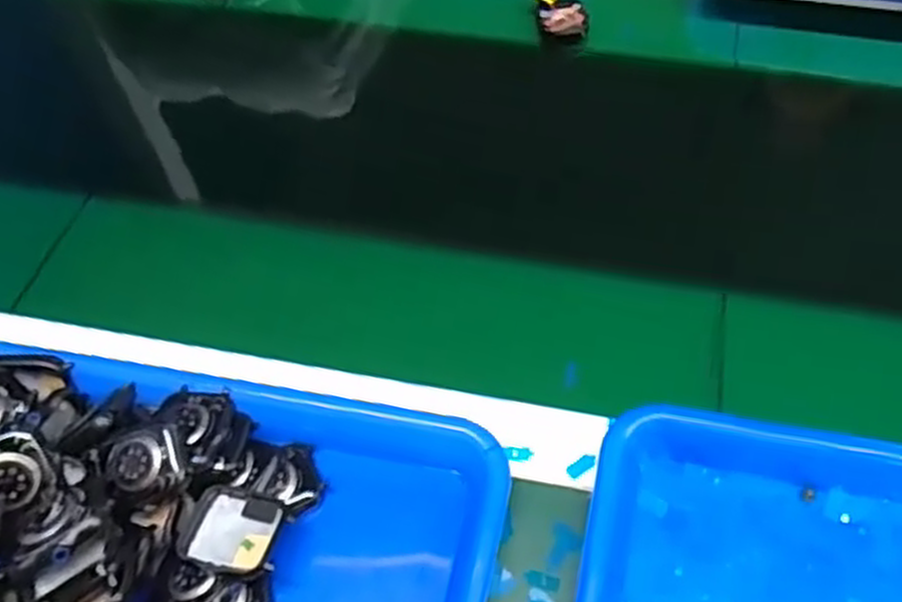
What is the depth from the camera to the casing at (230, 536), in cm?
36.1
